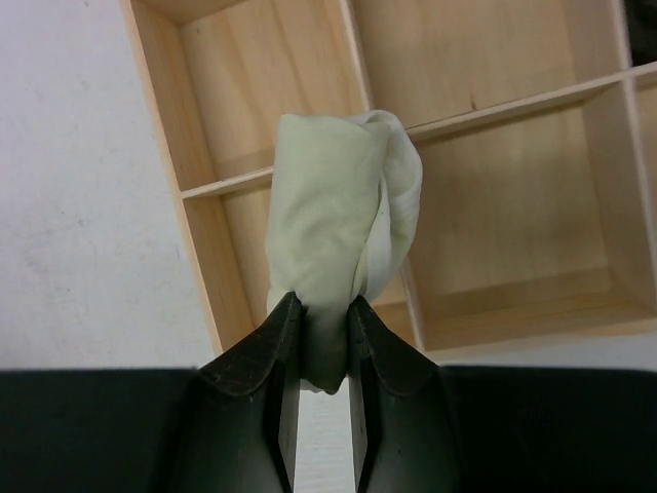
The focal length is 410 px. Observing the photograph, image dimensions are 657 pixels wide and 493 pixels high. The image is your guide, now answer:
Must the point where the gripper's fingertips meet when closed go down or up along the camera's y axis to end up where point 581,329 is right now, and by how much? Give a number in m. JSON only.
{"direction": "down", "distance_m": 0.020}

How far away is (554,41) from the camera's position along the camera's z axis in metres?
0.208

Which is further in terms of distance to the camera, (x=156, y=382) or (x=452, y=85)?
(x=452, y=85)

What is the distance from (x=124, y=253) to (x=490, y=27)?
0.893ft

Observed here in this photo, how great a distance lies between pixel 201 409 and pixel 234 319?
0.216 metres

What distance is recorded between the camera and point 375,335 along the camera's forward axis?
99 mm

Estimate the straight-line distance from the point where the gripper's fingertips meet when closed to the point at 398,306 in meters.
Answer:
0.111

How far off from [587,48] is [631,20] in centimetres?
2.3

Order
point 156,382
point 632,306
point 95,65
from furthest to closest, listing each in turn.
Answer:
point 95,65 > point 632,306 > point 156,382

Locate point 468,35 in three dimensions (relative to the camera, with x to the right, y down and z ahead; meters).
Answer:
(0.077, -0.113, 0.217)

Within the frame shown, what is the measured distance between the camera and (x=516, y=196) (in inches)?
8.85

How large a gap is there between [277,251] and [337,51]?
0.155m

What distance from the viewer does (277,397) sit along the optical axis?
2.57 inches

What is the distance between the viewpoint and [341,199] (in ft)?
0.424

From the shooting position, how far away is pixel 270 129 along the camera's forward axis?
249mm

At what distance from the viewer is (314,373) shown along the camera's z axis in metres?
0.128

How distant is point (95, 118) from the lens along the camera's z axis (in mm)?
279

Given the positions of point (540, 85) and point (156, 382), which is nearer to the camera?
point (156, 382)

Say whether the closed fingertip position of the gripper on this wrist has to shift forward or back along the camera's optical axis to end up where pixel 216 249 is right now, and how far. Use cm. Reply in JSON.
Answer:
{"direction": "forward", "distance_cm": 9.3}

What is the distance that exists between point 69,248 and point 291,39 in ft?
0.716

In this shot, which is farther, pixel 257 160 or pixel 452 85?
pixel 257 160

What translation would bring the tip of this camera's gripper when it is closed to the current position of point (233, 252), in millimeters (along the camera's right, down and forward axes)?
(-57, -14, 113)

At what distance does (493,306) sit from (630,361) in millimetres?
81

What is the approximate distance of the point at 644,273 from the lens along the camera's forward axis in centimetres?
18.5

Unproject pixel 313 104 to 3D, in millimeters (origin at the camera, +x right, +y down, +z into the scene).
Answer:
(-8, -84, 241)

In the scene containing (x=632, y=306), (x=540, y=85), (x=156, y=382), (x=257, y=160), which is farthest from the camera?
(x=257, y=160)

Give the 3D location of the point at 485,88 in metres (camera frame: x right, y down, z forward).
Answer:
(0.087, -0.085, 0.220)
